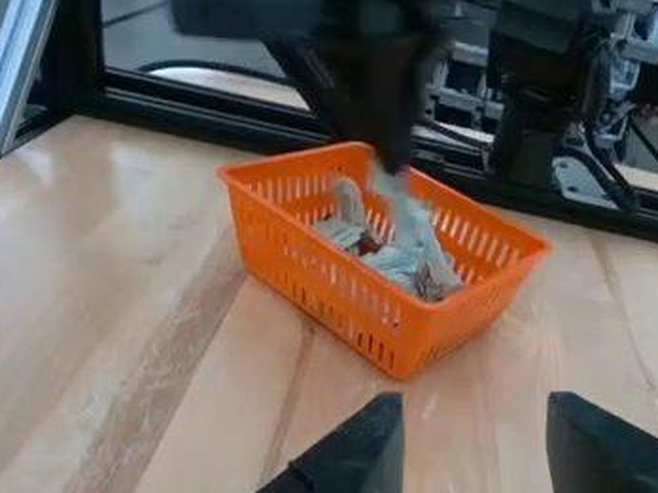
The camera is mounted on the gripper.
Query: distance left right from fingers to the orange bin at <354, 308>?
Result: 1.5 in to the left
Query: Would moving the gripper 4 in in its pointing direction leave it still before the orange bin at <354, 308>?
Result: yes
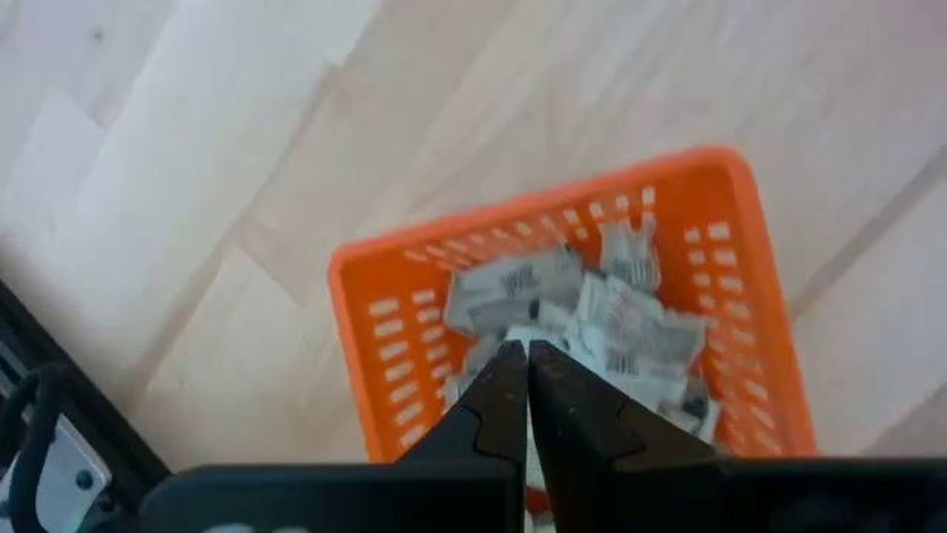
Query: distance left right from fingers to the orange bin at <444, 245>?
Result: 0.8 in to the left
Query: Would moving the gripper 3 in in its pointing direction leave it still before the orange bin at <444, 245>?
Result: no
